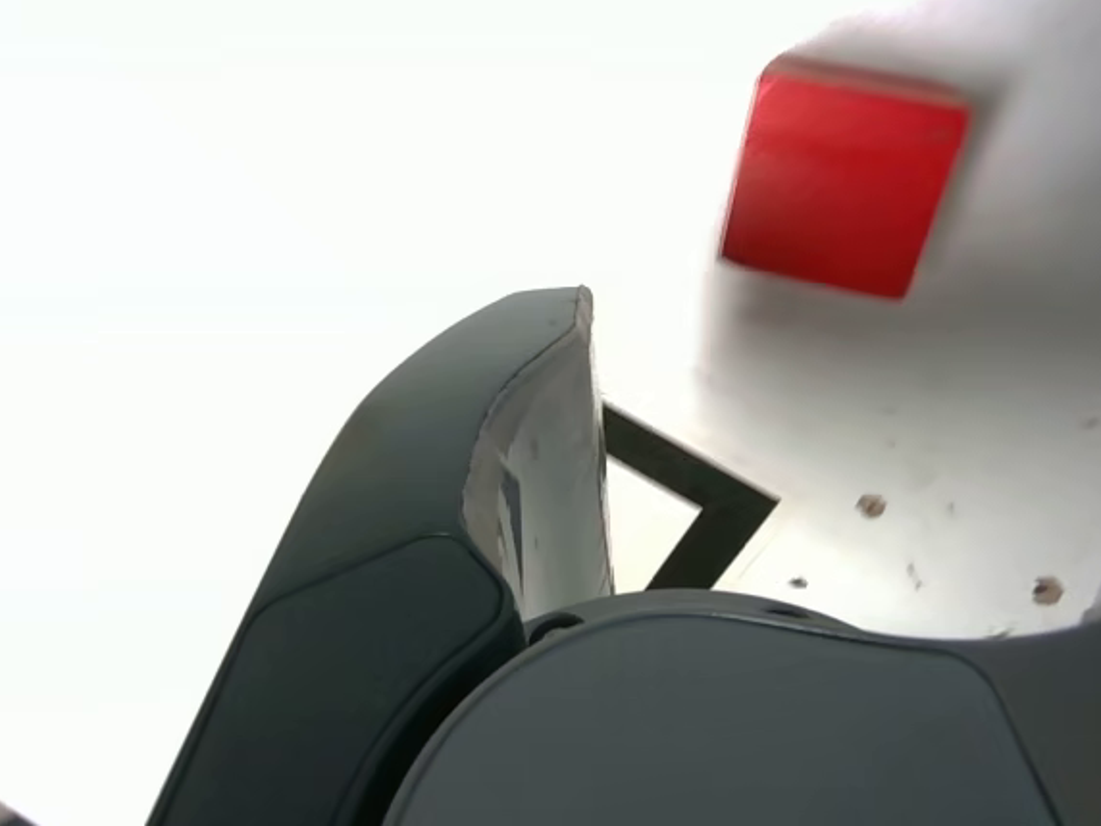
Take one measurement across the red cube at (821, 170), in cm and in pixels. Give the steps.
Real size: about 4.1 cm
Edge pixels: (739, 151), (941, 198)
Size in pixels = sqrt((941 - 739)^2 + (198 - 151)^2) = 207 px
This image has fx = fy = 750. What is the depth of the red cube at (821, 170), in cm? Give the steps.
Distance from the camera = focal length * real size / size in pixels = 750 * 4.1 / 207 = 14.9 cm
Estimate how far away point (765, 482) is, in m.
0.232
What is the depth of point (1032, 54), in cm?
16.5
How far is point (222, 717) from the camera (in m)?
0.062
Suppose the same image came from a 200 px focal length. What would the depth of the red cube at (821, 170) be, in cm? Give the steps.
Distance from the camera = focal length * real size / size in pixels = 200 * 4.1 / 207 = 4.0 cm
